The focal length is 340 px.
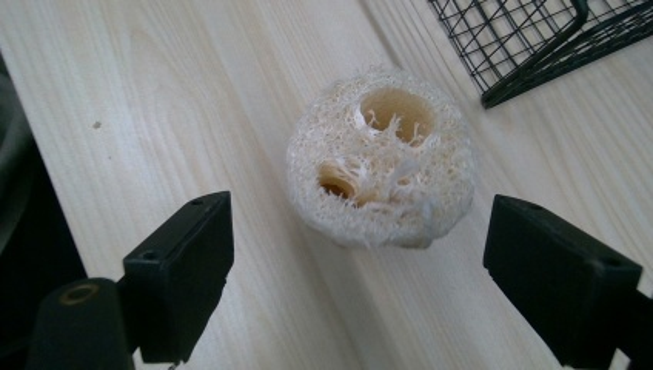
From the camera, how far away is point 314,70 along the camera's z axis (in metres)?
0.190

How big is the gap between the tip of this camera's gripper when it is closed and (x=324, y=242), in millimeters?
68

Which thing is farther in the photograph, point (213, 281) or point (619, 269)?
point (213, 281)

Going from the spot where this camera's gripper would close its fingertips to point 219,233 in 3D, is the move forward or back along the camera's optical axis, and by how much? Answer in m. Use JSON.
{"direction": "back", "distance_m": 0.024}

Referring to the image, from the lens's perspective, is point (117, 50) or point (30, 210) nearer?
point (117, 50)

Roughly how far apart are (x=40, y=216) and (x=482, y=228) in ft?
1.039

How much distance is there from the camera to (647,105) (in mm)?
197

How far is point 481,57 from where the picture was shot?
7.73 inches

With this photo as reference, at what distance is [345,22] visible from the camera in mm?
195

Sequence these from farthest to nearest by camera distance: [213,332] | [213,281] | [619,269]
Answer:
[213,332]
[213,281]
[619,269]

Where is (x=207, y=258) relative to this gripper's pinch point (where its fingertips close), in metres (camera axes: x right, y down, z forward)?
(-0.038, 0.011, -0.031)

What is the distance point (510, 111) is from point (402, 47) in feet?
0.238

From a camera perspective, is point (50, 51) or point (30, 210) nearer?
point (50, 51)

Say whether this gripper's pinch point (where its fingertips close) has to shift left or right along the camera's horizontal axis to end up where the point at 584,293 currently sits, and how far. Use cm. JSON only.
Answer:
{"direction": "right", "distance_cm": 4.2}

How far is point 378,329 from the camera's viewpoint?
0.558ft

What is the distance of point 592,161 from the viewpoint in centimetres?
19.0

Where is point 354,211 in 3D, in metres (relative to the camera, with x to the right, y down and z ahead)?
(0.009, 0.008, 0.099)

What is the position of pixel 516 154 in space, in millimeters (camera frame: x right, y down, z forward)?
(108, -17, 188)

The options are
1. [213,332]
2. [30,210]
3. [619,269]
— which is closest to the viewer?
[619,269]

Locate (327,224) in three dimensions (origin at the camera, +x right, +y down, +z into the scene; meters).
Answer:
(0.000, 0.012, 0.099)

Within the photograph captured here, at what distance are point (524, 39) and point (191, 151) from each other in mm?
204

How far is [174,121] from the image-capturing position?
18.1 centimetres

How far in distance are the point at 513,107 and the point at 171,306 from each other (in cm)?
20.0

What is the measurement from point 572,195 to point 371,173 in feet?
0.498

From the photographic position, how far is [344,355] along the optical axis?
6.59 inches

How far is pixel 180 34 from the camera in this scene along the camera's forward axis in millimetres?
189

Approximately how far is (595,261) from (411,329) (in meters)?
0.122
